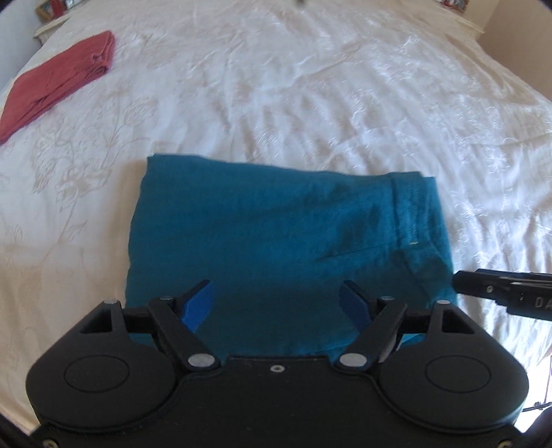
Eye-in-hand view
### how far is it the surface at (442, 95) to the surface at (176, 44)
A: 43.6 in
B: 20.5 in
B

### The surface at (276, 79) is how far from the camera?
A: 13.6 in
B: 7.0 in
A

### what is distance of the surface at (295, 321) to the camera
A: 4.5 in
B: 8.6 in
B

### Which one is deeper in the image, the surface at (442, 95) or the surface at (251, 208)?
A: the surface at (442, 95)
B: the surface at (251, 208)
A

